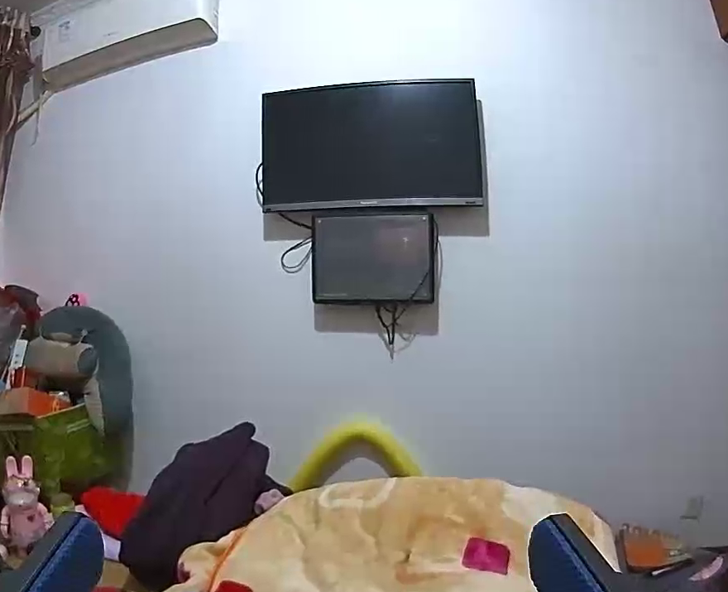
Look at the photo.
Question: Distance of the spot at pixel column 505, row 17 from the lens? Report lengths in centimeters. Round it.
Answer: 163 centimeters

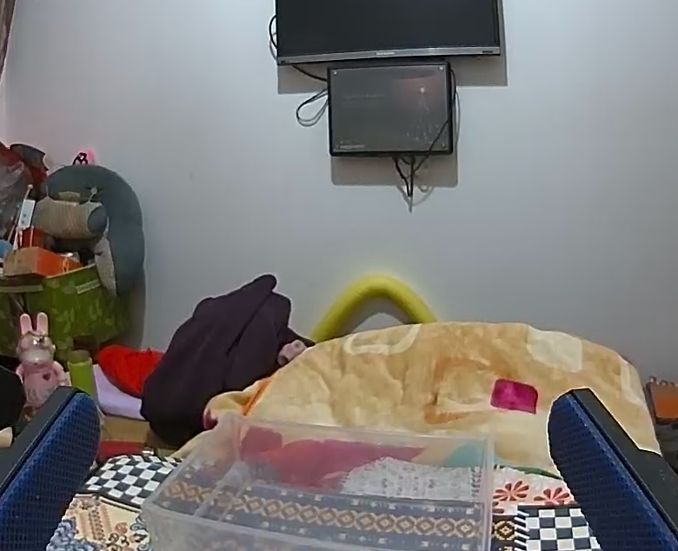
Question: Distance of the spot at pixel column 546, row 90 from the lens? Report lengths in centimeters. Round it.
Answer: 156 centimeters

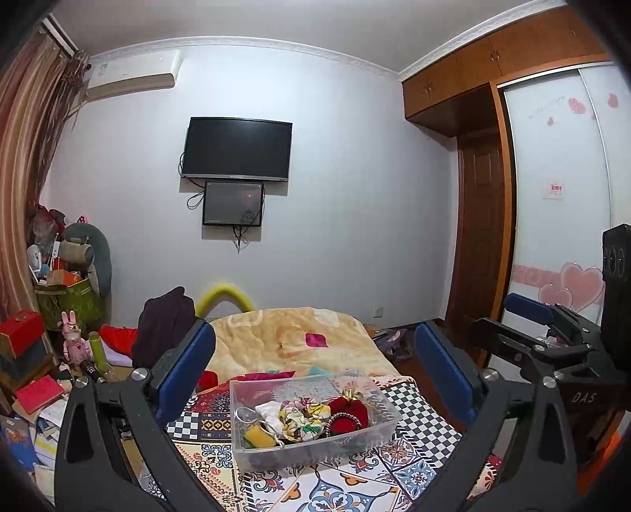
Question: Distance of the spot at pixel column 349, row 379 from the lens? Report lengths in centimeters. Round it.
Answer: 44 centimeters

